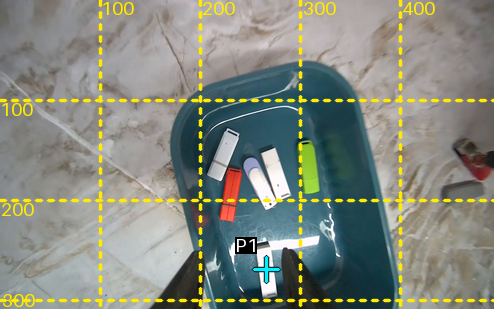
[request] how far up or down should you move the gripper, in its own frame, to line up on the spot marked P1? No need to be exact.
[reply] From the hand camera's perspective, the spot marked P1 is offset from the gripper centerline by 0.11 m down.
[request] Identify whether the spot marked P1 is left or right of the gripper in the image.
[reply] Measured against the claw, the spot marked P1 lies right.
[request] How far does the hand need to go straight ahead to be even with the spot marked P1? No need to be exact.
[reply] Counting only the direction the gripper points, the spot marked P1 is ahead of the jaw tips by 0.06 m.
